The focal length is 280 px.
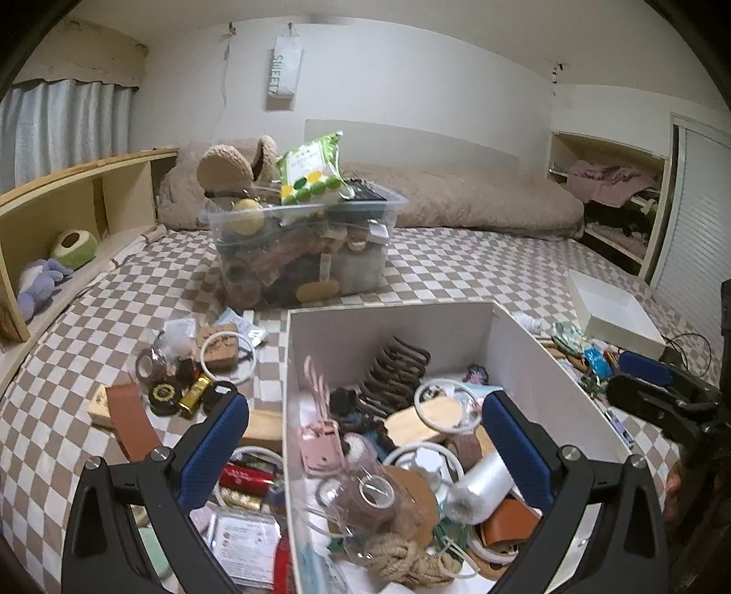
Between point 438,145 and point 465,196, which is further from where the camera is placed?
point 438,145

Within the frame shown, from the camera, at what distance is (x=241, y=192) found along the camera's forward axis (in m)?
0.405

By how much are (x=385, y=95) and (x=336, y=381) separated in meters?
1.262

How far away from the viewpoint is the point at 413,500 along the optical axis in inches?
7.99

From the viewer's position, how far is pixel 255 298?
1.656ft

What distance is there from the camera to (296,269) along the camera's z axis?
504 millimetres

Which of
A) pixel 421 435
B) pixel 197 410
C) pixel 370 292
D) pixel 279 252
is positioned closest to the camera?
pixel 421 435

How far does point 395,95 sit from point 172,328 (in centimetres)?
128.5

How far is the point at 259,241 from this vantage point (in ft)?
1.438

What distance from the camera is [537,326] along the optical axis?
45.4 cm

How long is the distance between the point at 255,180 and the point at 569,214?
135.7 centimetres

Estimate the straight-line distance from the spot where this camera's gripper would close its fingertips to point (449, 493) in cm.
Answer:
15.5

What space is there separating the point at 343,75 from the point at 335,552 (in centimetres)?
145.2

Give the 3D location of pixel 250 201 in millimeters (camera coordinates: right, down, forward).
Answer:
(-183, -182, 404)

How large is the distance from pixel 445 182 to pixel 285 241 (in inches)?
32.32

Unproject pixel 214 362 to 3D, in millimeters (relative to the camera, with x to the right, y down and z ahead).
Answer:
(-206, 68, 350)

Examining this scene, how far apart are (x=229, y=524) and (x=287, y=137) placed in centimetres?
130.8

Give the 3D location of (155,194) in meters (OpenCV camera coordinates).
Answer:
(-0.795, -0.457, 0.784)

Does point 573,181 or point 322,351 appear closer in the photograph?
point 322,351

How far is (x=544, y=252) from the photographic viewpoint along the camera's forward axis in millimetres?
945

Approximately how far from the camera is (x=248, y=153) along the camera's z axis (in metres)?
0.922

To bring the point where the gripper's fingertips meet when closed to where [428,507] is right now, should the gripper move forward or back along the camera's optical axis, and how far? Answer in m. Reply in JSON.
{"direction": "forward", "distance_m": 0.070}

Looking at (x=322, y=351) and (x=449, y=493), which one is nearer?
(x=449, y=493)

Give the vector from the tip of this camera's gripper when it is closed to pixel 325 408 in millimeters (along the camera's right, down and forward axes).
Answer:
(-41, 71, 169)

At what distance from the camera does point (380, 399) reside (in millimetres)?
309

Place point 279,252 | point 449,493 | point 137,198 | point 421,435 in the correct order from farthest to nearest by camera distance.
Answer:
point 137,198 → point 279,252 → point 421,435 → point 449,493

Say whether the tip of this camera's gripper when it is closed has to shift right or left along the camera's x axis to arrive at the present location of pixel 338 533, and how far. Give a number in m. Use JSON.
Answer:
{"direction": "left", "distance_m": 0.020}
